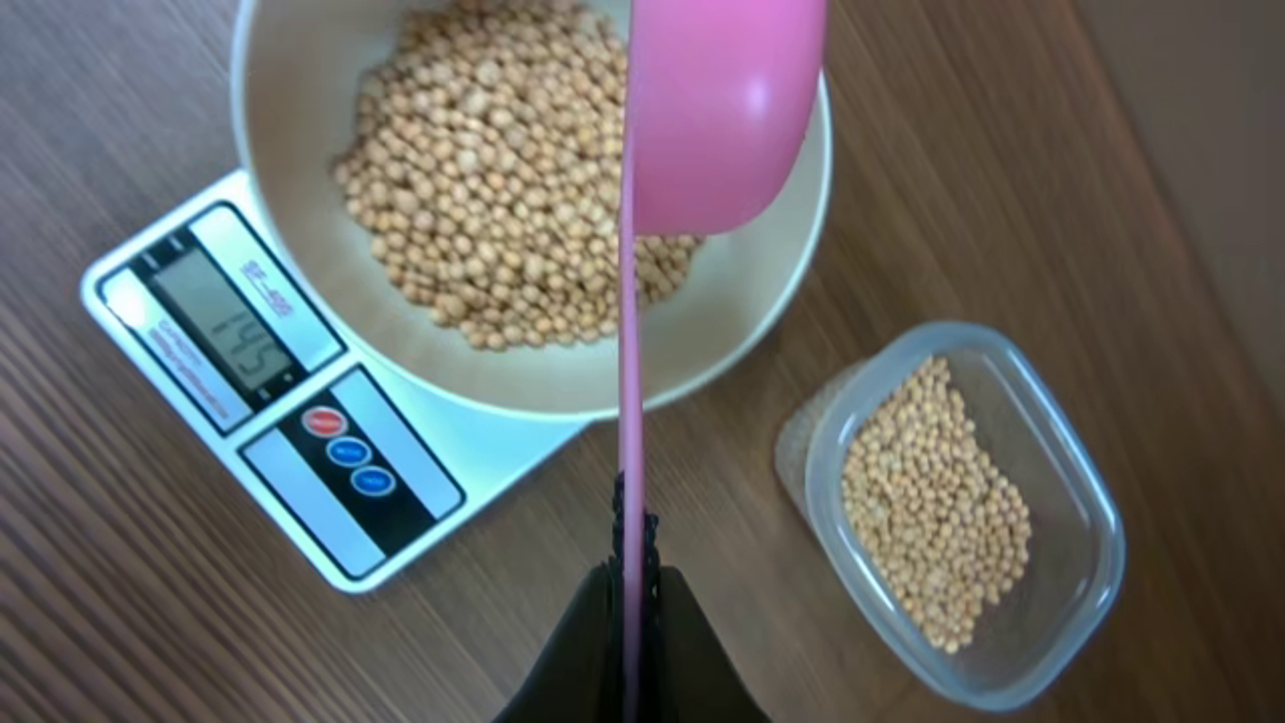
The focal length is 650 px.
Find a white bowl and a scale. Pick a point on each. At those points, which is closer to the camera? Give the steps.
White bowl: at (310, 41), depth ≈ 18.2 cm
Scale: at (368, 460), depth ≈ 24.6 cm
Compare the depths: 18.2 < 24.6
Closer to the camera: white bowl
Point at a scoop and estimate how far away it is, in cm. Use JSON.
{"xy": [725, 53], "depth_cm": 11.1}
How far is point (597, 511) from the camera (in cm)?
29.3
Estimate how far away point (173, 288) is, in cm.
22.8
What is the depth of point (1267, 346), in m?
0.416
